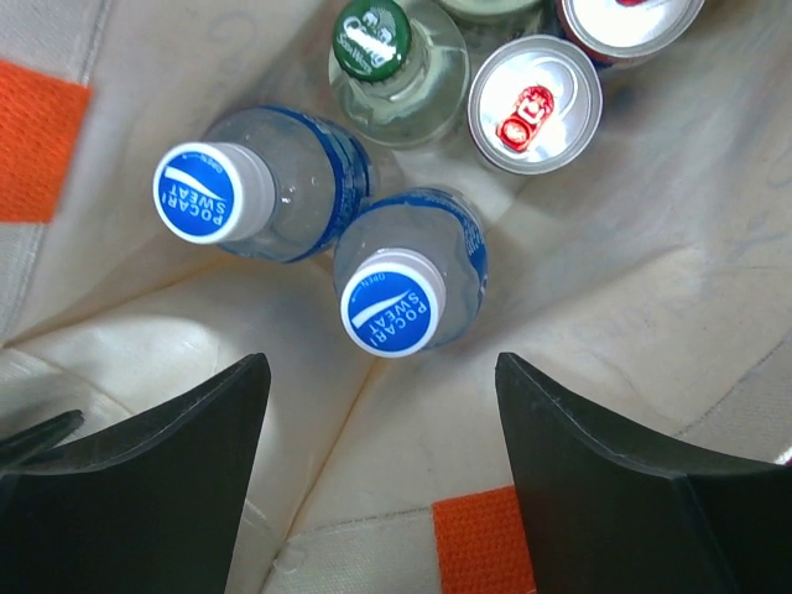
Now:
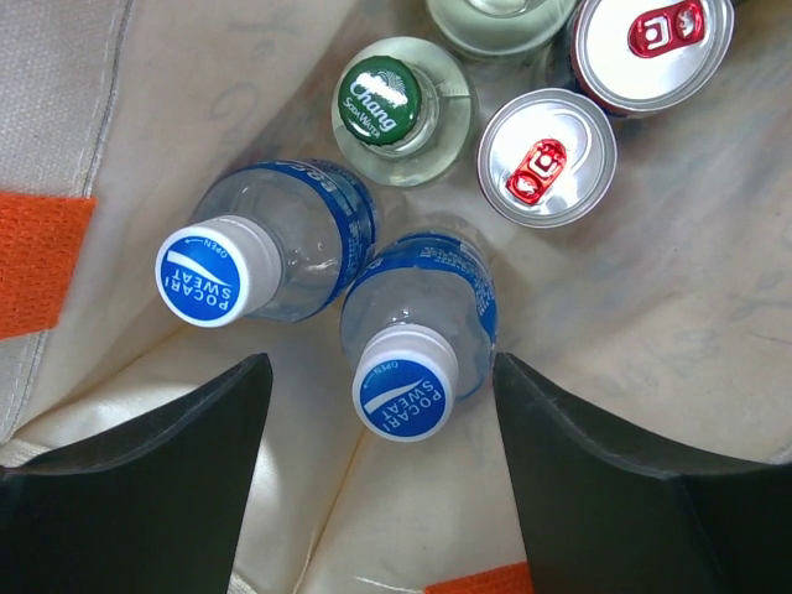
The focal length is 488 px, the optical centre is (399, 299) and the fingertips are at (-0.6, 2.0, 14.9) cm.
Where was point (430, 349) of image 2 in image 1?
[416, 266]
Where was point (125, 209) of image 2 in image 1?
[123, 114]
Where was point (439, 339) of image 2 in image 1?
[427, 262]
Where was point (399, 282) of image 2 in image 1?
[389, 218]
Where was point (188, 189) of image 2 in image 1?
[188, 113]
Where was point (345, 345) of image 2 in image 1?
[338, 282]
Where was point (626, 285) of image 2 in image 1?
[626, 242]
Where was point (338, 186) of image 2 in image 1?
[333, 132]
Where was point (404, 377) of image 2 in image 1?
[390, 289]
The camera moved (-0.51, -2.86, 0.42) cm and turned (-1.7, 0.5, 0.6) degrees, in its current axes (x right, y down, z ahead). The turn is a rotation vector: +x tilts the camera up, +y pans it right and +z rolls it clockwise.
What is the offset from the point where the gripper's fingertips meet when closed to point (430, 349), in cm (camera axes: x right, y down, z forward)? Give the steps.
Same point in image 1: (416, 266)
Lens distortion: small
Without the rotation = (416, 266) rotated by (1.7, -0.5, -0.6) degrees = (411, 251)
Parallax in y = 251 − 349 = -98 px
Pixels from centre = 251 − 299 = -48 px
Depth = (focal length × move down − pixels from centre × move ahead) / parallax = (488 × (-2.86) − (-48) × 0.42) / (-98) = (-1395.68 − (-20.16)) / (-98) = -1375.52 / (-98) = 14.0 cm
Right of the camera = (x − centre x) × depth / focal length = (430 − 399) × 14.0 / 488 = 0.9 cm
Down from the camera = (y − centre y) × depth / focal length = (349 − 299) × 14.0 / 488 = 1.4 cm
Offset = (right, down, depth) − fingertips = (0.9, 1.4, 14.0) − (-0.6, 2.0, 14.9) = (1.5, -0.6, -0.9) cm
Between the fingers? yes
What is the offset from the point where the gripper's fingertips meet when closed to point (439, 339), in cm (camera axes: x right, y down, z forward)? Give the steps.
Same point in image 1: (427, 262)
Lens distortion: small
Without the rotation = (427, 262) rotated by (1.7, -0.5, -0.6) degrees = (422, 247)
Parallax in y = 247 − 339 = -92 px
Pixels from centre = 247 − 299 = -52 px
Depth = (focal length × move down − pixels from centre × move ahead) / parallax = (488 × (-2.86) − (-52) × 0.42) / (-92) = (-1395.68 − (-21.84)) / (-92) = -1373.84 / (-92) = 14.9 cm
Right of the camera = (x − centre x) × depth / focal length = (439 − 399) × 14.9 / 488 = 1.2 cm
Down from the camera = (y − centre y) × depth / focal length = (339 − 299) × 14.9 / 488 = 1.2 cm
Offset = (right, down, depth) − fingertips = (1.2, 1.2, 14.9) − (-0.6, 2.0, 14.9) = (1.8, -0.8, 0.0) cm
Between the fingers? maybe
